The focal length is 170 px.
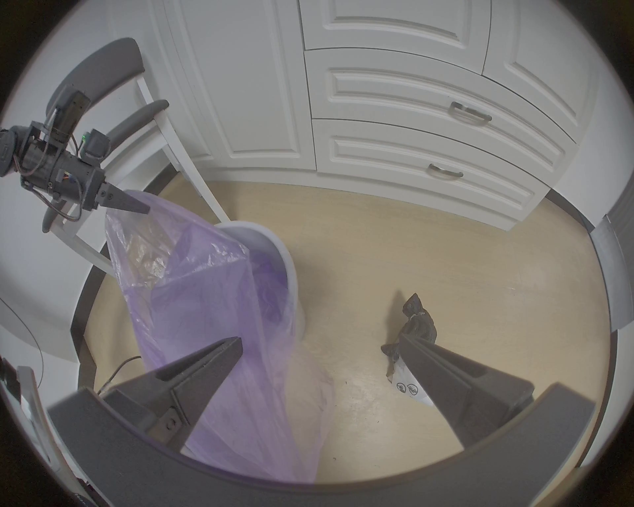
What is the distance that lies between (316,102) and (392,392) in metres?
0.715

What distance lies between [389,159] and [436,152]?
136 mm

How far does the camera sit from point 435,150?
14.28 inches

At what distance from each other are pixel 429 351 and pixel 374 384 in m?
0.345

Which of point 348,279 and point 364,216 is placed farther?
point 364,216

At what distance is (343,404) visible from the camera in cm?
29.0

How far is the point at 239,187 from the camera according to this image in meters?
0.691

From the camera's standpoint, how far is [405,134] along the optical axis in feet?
1.181

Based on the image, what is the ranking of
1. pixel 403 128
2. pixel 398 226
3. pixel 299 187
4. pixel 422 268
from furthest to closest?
pixel 299 187 → pixel 398 226 → pixel 422 268 → pixel 403 128

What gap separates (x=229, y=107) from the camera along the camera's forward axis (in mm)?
397

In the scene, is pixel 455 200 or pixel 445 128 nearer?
pixel 445 128

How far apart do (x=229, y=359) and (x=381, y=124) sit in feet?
1.724

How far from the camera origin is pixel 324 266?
46.6cm

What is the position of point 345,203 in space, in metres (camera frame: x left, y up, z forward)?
(-0.101, 0.174, 0.578)

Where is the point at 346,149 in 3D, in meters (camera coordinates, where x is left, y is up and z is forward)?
(-0.089, 0.307, 0.453)

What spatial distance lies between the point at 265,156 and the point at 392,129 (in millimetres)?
422

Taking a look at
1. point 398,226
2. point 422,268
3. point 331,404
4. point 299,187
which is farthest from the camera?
point 299,187

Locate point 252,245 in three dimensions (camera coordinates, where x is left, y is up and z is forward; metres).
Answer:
(0.098, 0.013, 0.253)

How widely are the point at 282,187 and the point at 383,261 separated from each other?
475 mm

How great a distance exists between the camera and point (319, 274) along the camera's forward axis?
45.5 cm

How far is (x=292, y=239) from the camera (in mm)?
522

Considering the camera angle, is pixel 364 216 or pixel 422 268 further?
pixel 364 216

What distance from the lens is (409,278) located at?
424 mm
